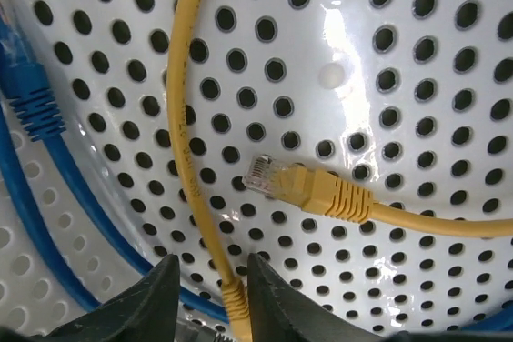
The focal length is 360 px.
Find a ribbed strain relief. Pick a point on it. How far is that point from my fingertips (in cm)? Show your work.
Where the fingertips would meet: pixel (212, 262), depth ≈ 14.9 cm
Ribbed strain relief: pixel (36, 110), depth ≈ 11.1 cm
Ahead = object depth − fingertip depth = 11.1 − 14.9 = -3.8 cm
Right of the fingertips ≈ -5.4 cm
Down from the fingertips ≈ -5.3 cm
Total distance = √(ahead² + right² + down²) = √((-3.8)² + (-5.4)² + (-5.3)²) = 8.5 cm
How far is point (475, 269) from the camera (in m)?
0.143
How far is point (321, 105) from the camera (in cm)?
11.4
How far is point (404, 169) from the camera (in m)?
0.123
